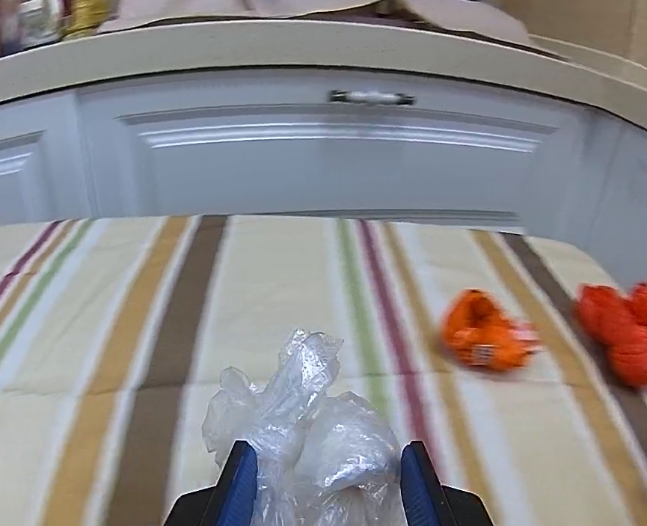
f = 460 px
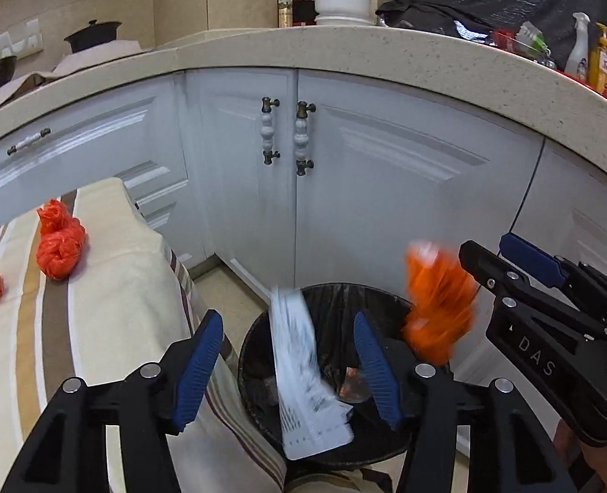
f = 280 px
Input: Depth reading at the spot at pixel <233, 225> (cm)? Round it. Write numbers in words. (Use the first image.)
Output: Forty-one centimetres.
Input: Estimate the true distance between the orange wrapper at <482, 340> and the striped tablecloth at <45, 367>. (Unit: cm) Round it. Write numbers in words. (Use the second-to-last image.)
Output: Twenty-six centimetres.
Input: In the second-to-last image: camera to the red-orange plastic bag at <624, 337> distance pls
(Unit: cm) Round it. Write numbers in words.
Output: Twenty-five centimetres.
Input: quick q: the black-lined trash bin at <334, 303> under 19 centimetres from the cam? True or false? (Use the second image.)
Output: False.
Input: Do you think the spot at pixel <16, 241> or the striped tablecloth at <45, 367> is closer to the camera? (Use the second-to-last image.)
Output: The striped tablecloth at <45, 367>.
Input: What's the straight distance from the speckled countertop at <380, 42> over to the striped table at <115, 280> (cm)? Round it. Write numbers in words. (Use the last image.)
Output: Thirty-three centimetres.
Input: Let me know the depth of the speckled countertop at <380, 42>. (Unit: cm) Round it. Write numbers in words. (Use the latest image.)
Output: Twenty-three centimetres.
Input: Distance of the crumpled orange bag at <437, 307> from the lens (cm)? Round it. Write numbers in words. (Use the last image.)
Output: Eighteen centimetres.
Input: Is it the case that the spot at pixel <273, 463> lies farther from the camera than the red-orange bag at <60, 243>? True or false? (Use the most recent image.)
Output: True.
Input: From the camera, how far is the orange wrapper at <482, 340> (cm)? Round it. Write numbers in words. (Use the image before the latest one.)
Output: Twenty-five centimetres.
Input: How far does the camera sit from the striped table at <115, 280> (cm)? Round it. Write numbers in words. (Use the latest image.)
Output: Eighteen centimetres.
